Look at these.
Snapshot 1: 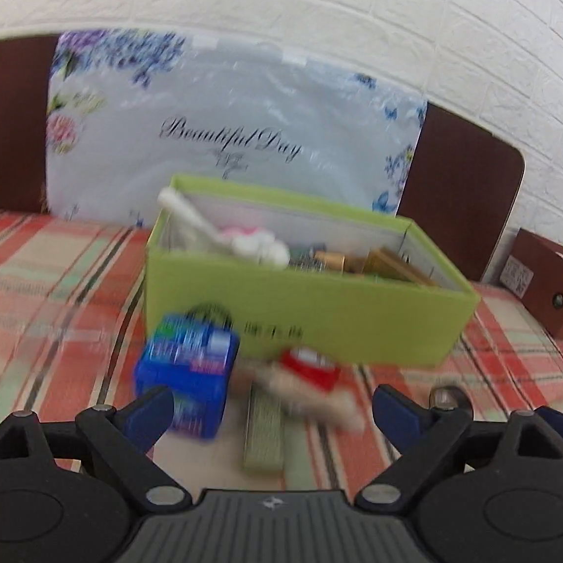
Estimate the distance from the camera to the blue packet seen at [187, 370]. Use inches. 7.7 inches
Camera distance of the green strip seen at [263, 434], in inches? 8.1 inches
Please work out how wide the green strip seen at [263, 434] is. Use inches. 0.9 inches
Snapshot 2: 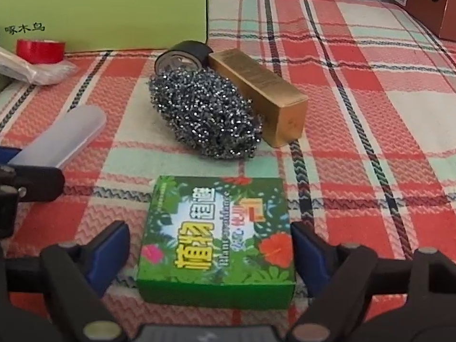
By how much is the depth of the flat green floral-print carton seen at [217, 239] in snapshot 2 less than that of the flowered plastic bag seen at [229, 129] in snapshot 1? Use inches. 10.8 inches
